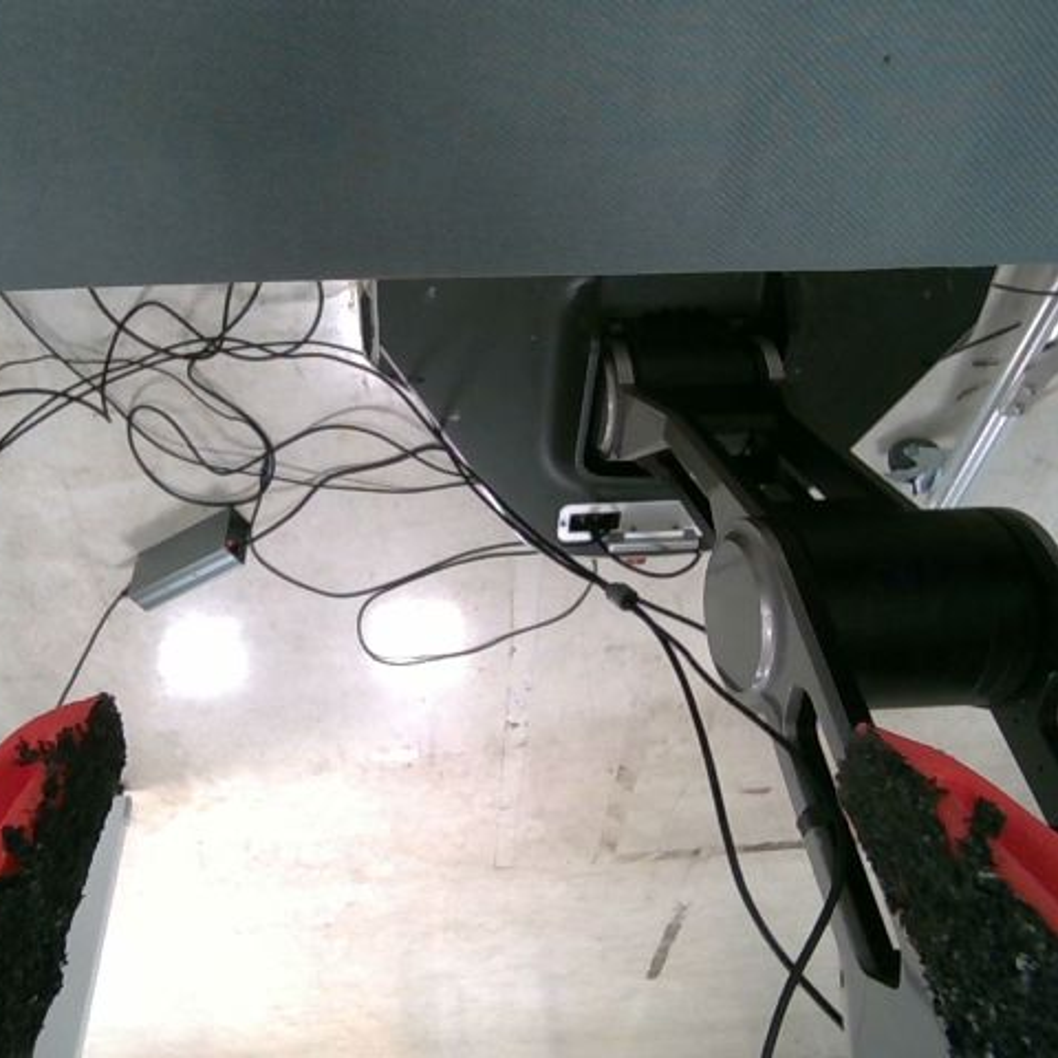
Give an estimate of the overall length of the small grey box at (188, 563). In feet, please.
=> Best guess, 0.8 ft.
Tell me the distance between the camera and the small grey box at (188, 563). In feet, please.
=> Roughly 4.4 ft.
